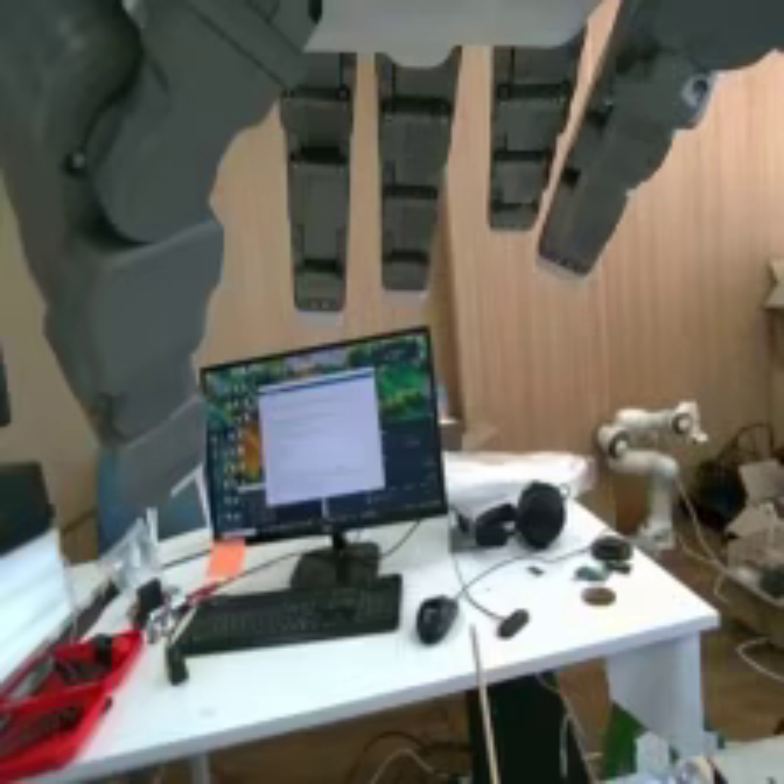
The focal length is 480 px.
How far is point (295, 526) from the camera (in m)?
1.092
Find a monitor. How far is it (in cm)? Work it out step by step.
Position in the image: (327, 439)
Edge pixels: (206, 483), (438, 444)
Span in the image = √((438 − 206)² + (483 − 444)²) = 235 px
Physical span ≈ 54.0 cm
Distance from the camera = focal length × physical span ÷ span in the image = 480 × 54.0 ÷ 235 = 110.3 cm
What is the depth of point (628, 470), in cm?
253.8
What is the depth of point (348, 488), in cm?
108.5
